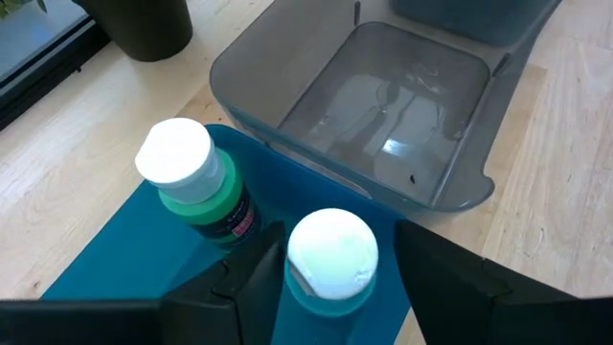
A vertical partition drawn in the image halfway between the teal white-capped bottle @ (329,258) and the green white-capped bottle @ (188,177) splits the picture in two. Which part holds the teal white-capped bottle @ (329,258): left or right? right
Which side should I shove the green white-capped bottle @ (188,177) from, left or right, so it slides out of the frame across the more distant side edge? left
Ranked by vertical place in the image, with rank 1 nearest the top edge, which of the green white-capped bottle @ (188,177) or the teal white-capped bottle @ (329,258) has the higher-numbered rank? the teal white-capped bottle
